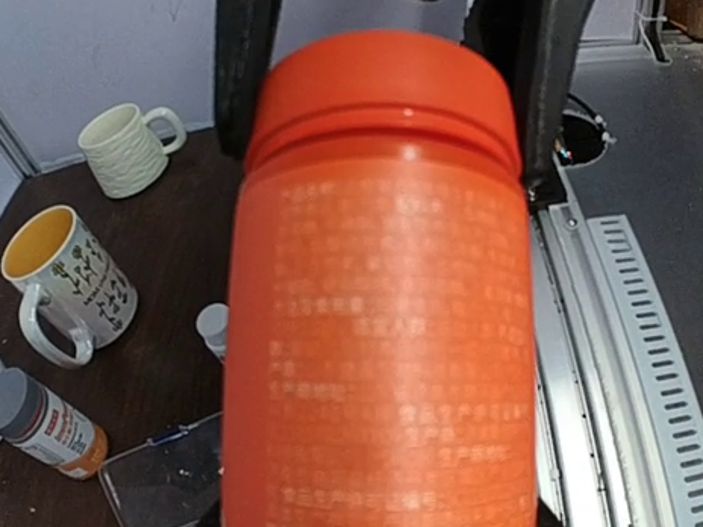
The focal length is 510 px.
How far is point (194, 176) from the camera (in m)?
0.59
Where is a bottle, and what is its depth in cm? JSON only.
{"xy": [381, 491], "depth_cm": 5.7}
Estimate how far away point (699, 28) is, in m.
0.57
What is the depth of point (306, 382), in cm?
6.2
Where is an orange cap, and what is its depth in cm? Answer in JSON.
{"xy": [364, 81], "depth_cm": 7.2}
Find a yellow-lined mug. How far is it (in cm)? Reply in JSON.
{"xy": [67, 279], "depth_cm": 37.7}
